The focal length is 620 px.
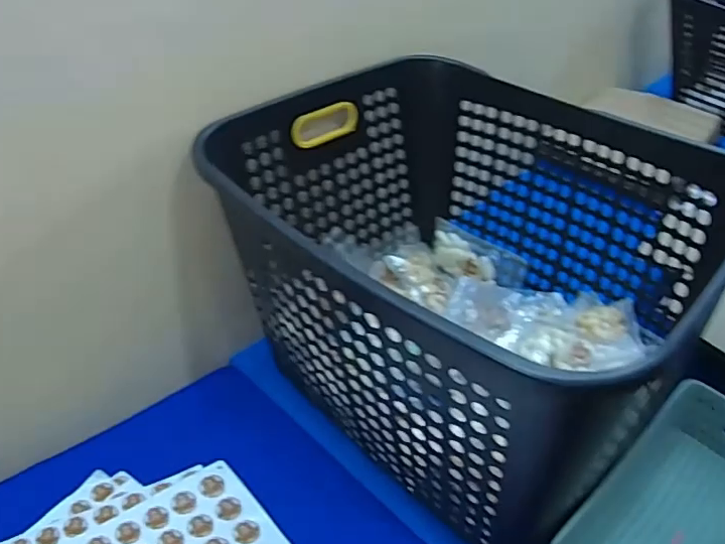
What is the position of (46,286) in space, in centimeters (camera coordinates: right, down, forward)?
(-35.4, 2.0, 63.4)

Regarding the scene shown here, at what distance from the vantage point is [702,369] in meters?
0.721

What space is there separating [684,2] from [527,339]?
3.956 ft

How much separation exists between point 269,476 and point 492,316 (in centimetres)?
36.1

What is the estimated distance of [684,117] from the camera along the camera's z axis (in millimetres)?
1462

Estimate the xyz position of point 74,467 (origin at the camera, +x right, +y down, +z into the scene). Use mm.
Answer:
(-359, 262, 710)

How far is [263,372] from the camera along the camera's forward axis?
810 millimetres

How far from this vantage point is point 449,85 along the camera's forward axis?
0.846 meters

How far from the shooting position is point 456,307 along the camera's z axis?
0.862 m

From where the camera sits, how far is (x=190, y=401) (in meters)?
0.789

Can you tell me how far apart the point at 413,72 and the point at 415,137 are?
9.5 centimetres

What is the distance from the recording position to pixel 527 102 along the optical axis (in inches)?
30.79

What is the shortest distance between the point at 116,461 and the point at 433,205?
583mm

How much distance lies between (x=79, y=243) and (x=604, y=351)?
0.620 m

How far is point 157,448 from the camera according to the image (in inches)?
29.08

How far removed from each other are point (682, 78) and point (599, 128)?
32.56 inches

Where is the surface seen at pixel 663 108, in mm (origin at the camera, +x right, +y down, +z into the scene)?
(835, -406, 1489)

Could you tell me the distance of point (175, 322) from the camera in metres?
0.782

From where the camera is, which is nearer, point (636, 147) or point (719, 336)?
point (719, 336)
